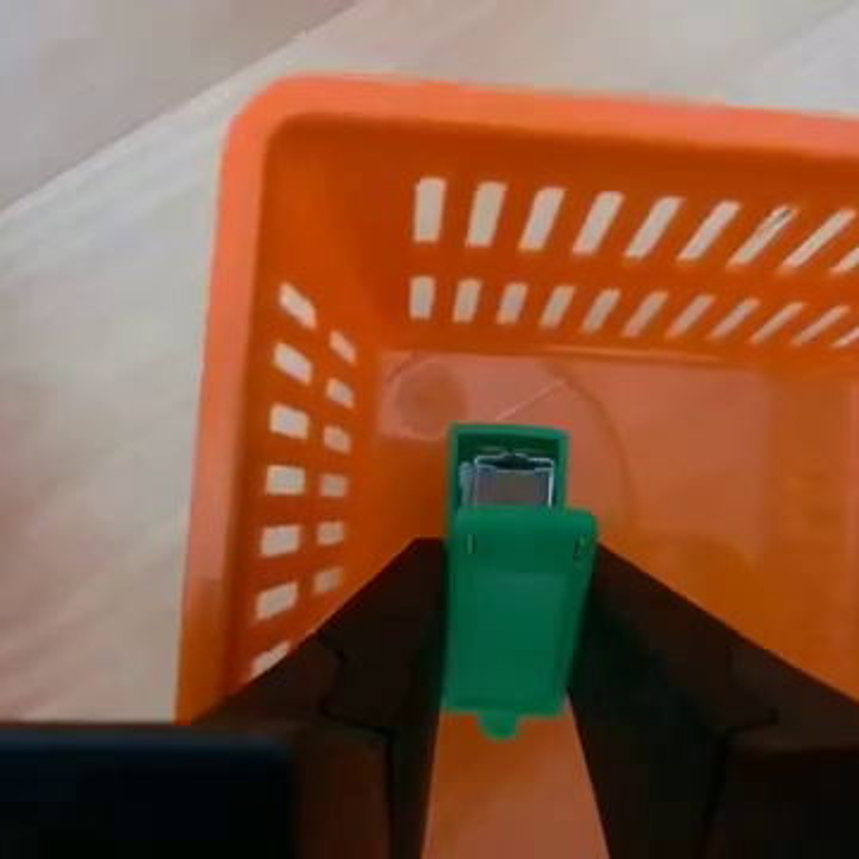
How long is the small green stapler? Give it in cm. 4.1cm.
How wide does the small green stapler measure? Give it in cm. 1.7cm.
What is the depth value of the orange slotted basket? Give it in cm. 8.0cm.
